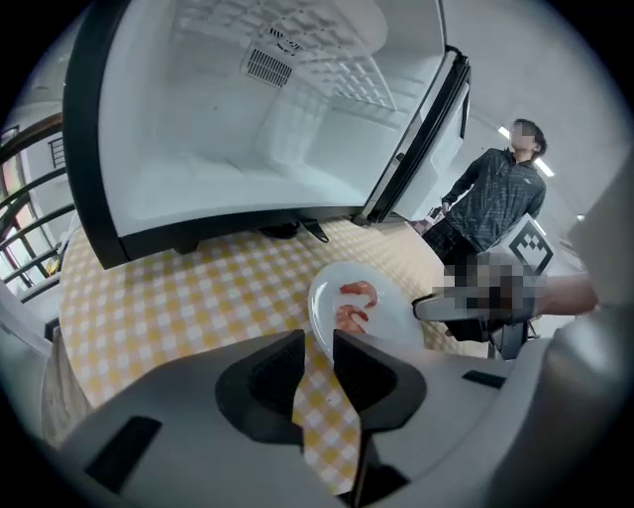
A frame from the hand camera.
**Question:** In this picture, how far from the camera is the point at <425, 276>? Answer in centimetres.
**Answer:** The camera is 31.1 centimetres from the point at <425, 276>.

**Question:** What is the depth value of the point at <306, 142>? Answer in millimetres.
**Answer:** It's about 335 millimetres away.

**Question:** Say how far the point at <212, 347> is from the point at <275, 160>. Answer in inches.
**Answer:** Close to 14.6 inches.

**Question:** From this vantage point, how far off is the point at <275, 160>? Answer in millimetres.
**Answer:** It's 313 millimetres away.

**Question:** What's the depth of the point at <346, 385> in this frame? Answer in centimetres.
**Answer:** Maybe 7.8 centimetres.

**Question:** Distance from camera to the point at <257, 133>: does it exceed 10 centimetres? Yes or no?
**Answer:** yes

